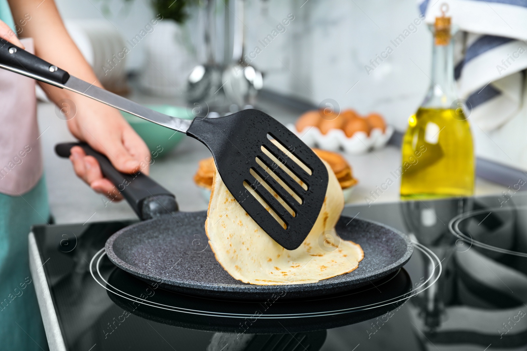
Work out how far the egg holder tray is from the camera's viewpoint.
47.4 inches.
Seen from the camera, which is farther off, the frying pan or the cork stopper on bottle at <442, 27>?
The cork stopper on bottle.
What depth does the camera see the thin pancake at <270, 255> at?
26.3 inches.
I'd like the distance from the camera to point <16, 202>.
31.9 inches.
